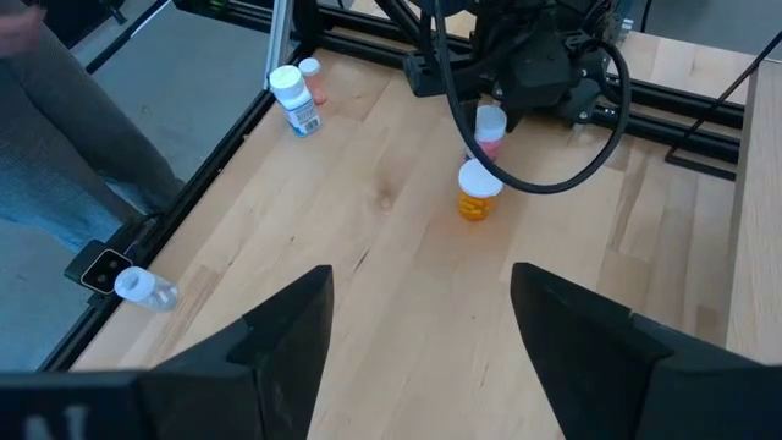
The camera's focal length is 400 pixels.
Prompt: To keep a tool well away from the white cap at (479, 183), on which side of the white bottle at (142, 287) should it wait, left or right in the image?
Response: left

Prompt: If this photo were flipped left to right, which half would the white bottle at (142, 287) appear in, right or left?
Response: right

Prompt: Suppose the wrist-camera picture is spun 180 degrees. Of the white cap at (479, 183) or the white bottle at (142, 287), which ends up closer to the image's bottom?
Response: the white cap

